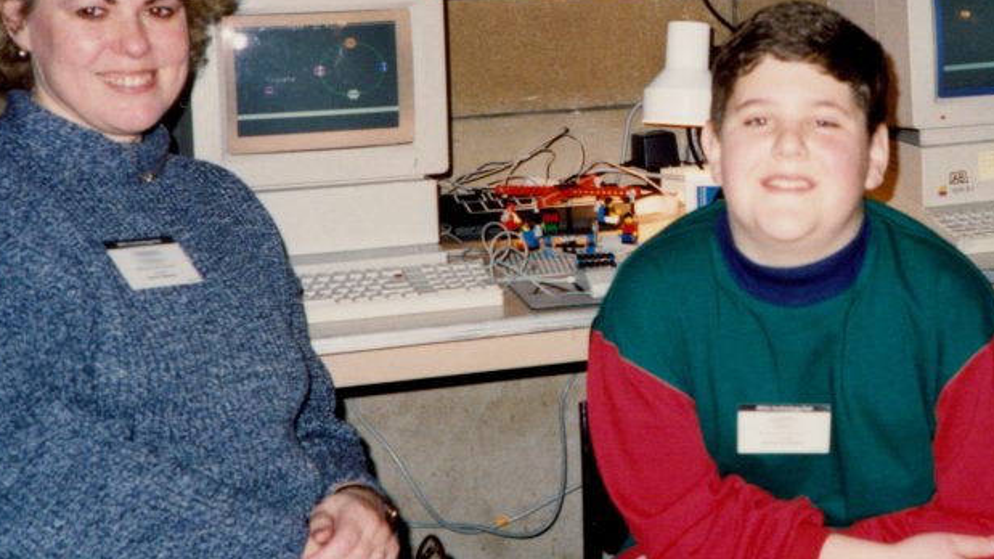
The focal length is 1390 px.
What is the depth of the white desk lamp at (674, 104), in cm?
267.8
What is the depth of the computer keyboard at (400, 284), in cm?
236.4
